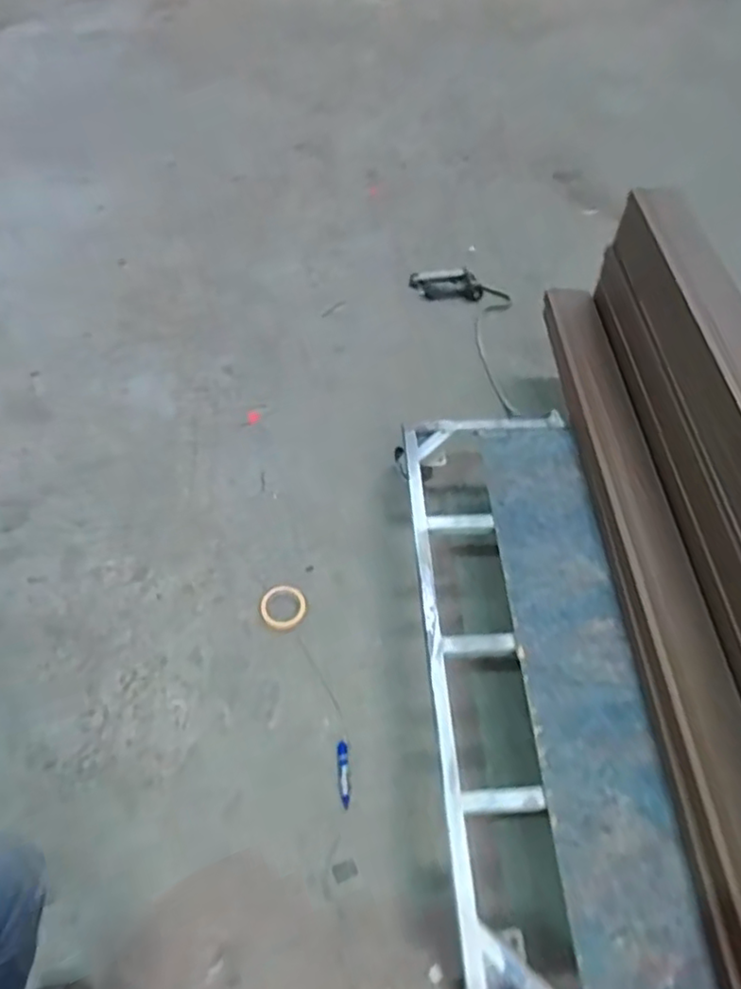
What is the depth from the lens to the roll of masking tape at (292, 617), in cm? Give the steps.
Opposite edges: (258, 608), (307, 608)
Actual span parallel to the image plane ≈ 11.7 cm
Span in pixels = 307 - 258 = 49 px
Focal length ≈ 650 px
Distance = focal length × actual span / span in pixels = 650 × 11.7 / 49 = 155.2 cm
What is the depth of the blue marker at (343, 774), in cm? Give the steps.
Opposite edges: (342, 739), (345, 810)
Actual span parallel to the image plane ≈ 14.4 cm
Span in pixels = √((345 - 342)² + (810 - 739)²) = 71 px
Distance = focal length × actual span / span in pixels = 650 × 14.4 / 71 = 131.8 cm
